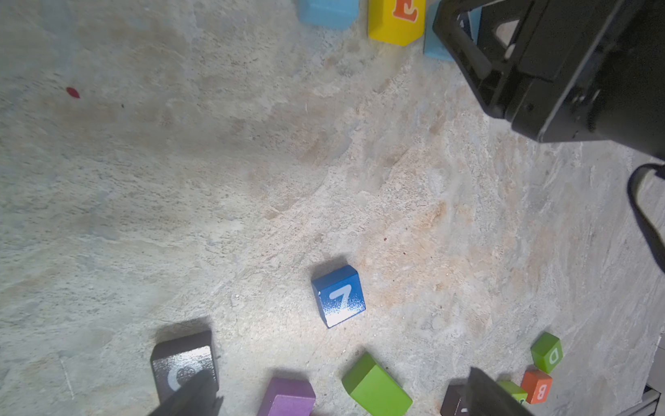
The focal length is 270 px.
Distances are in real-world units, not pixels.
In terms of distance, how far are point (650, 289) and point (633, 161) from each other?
0.223m

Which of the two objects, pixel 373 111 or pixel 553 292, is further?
pixel 553 292

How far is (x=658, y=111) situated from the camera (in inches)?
3.89

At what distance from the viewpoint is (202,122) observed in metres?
0.144

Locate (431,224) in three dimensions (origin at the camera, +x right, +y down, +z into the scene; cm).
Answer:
(7.8, 1.3, 21.1)

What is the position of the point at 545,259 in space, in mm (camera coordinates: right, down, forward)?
(224, 51, 275)

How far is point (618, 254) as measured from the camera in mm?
334

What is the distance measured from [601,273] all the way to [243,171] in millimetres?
436

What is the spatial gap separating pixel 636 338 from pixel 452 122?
50.7 cm

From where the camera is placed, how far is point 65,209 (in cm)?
12.9

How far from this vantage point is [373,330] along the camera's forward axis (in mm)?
206

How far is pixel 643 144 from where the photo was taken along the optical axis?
0.108 m

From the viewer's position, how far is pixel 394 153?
0.620 feet

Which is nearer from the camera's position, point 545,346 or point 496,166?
point 496,166

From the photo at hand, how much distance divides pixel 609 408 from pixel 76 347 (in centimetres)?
68.6

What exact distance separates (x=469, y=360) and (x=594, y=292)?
213 millimetres

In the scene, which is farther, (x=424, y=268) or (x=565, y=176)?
(x=565, y=176)

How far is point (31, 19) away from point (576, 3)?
0.210 metres

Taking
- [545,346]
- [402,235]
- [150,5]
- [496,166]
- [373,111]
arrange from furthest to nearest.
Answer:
[545,346] > [496,166] > [402,235] > [373,111] > [150,5]

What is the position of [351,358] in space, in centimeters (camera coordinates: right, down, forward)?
(1.4, 10.8, 20.2)

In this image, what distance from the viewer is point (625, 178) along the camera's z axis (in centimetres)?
30.9

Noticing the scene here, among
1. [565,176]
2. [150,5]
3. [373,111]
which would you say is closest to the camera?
[150,5]

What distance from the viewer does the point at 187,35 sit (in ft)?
0.449
